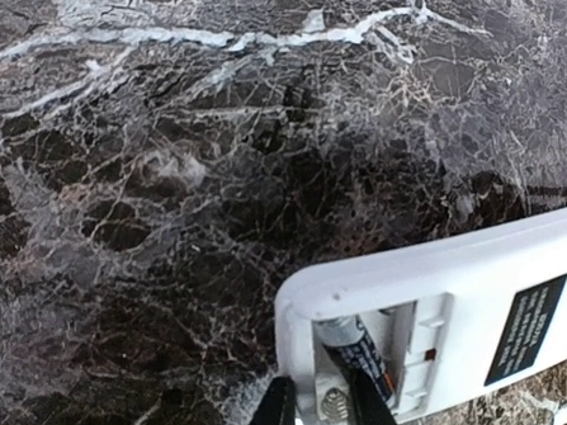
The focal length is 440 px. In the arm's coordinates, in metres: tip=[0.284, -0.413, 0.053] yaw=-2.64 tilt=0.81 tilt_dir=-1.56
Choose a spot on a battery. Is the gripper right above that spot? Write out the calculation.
Battery: pixel (346, 343)
Spot straight below the gripper: (323, 392)
Gap right in the image ~ -0.001 m
Gap up in the image ~ 0.013 m
Image right, in the arm's axes = (cos(yaw), sin(yaw)) = (cos(-2.64), sin(-2.64)) = (-0.877, -0.481)
Image up, in the arm's axes = (-sin(yaw), cos(yaw)) = (0.481, -0.877)
Move = gap right * image right + gap up * image up = -0.001 * (-0.877, -0.481) + 0.013 * (0.481, -0.877) = (0.007, -0.011) m
New position = tip + move = (0.284, -0.413) + (0.007, -0.011) = (0.291, -0.424) m
Length of the move = sqrt(0.007**2 + (-0.011)**2) = 0.013 m
Lined up (within 0.02 m)? 0.013 < 0.02, so yes
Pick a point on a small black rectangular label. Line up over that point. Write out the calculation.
Small black rectangular label: pixel (533, 308)
Spot straight below the gripper: (323, 392)
Gap right in the image ~ 0.042 m
Gap up in the image ~ 0.017 m
Image right, in the arm's axes = (cos(yaw), sin(yaw)) = (cos(-2.64), sin(-2.64)) = (-0.877, -0.481)
Image up, in the arm's axes = (-sin(yaw), cos(yaw)) = (0.481, -0.877)
Move = gap right * image right + gap up * image up = 0.042 * (-0.877, -0.481) + 0.017 * (0.481, -0.877) = (-0.029, -0.035) m
New position = tip + move = (0.284, -0.413) + (-0.029, -0.035) = (0.255, -0.448) m
Length of the move = sqrt((-0.029)**2 + (-0.035)**2) = 0.045 m
Lined up before moving (within 0.02 m)? 0.045 >= 0.02, so no
